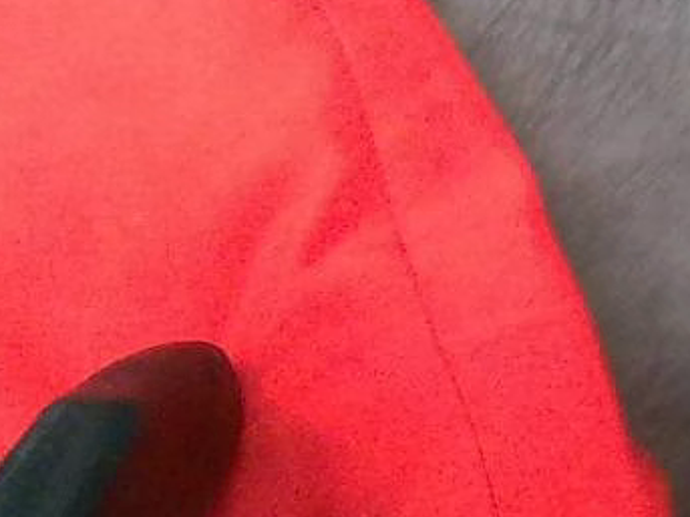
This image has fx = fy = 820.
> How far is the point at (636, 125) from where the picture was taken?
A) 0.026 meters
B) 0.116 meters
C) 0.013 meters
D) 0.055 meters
B
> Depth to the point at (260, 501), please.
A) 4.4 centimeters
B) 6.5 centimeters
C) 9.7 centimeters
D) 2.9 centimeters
C
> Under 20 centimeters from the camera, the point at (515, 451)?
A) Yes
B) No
A
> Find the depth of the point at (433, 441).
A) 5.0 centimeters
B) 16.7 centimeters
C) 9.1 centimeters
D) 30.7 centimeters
C
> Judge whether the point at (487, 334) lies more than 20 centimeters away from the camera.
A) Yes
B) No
B
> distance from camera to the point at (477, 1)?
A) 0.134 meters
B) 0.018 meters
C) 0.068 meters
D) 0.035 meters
A
